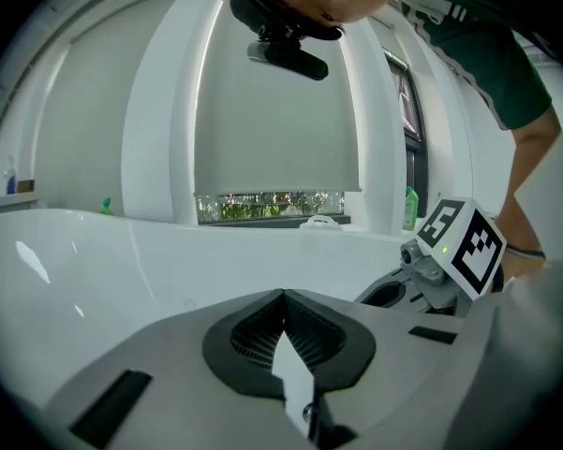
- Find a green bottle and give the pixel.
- (410, 211)
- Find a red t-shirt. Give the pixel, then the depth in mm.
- can't see any red t-shirt
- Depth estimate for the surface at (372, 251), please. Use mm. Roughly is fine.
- approx. 295 millimetres
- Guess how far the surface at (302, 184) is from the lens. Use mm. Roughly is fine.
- approx. 576 millimetres
